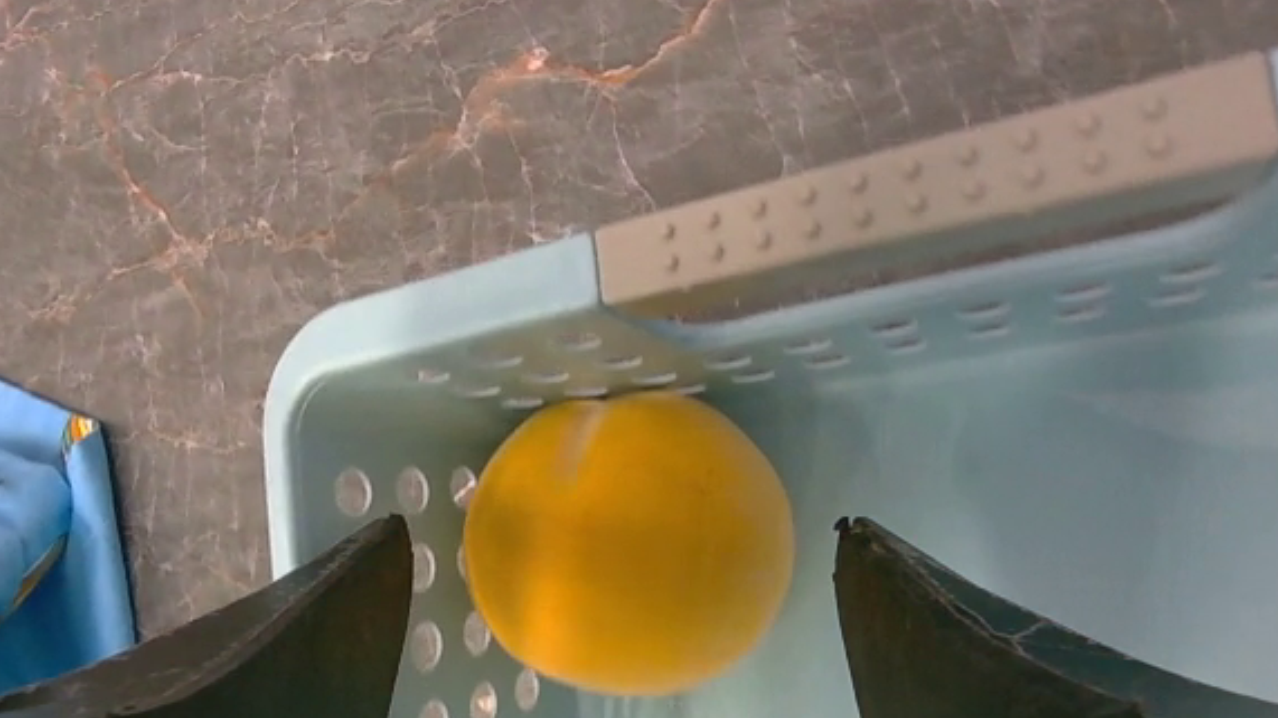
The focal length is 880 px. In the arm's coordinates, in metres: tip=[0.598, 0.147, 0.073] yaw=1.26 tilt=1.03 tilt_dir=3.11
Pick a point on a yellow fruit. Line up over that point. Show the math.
Yellow fruit: pixel (627, 522)
Where the gripper would land: (620, 528)
Gap right in the image ≈ 0.003 m
Gap up in the image ≈ 0.001 m
Image right, in the arm's axes = (cos(yaw), sin(yaw)) = (cos(1.26), sin(1.26)) = (0.306, 0.952)
Image up, in the arm's axes = (-sin(yaw), cos(yaw)) = (-0.952, 0.306)
Move = gap right * image right + gap up * image up = 0.003 * (0.306, 0.952) + 0.001 * (-0.952, 0.306) = (0.000, 0.003) m
Goal = tip + move = (0.598, 0.147) + (0.000, 0.003) = (0.598, 0.150) m
Distance to move = sqrt(0.000^2 + 0.003^2) = 0.003 m
Lined up to begin with (within 0.02 m)? 0.003 < 0.02, so yes
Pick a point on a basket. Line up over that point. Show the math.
Basket: pixel (1102, 421)
Where the gripper would land: (620, 528)
Gap right in the image ≈ 0.078 m
Gap up in the image ≈ 0.020 m
Image right, in the arm's axes = (cos(yaw), sin(yaw)) = (cos(1.26), sin(1.26)) = (0.306, 0.952)
Image up, in the arm's axes = (-sin(yaw), cos(yaw)) = (-0.952, 0.306)
Move = gap right * image right + gap up * image up = 0.078 * (0.306, 0.952) + 0.020 * (-0.952, 0.306) = (0.005, 0.080) m
Goal = tip + move = (0.598, 0.147) + (0.005, 0.080) = (0.603, 0.227) m
Distance to move = sqrt(0.005^2 + 0.080^2) = 0.080 m
Lined up to begin with (within 0.02 m)? 0.080 >= 0.02, so no
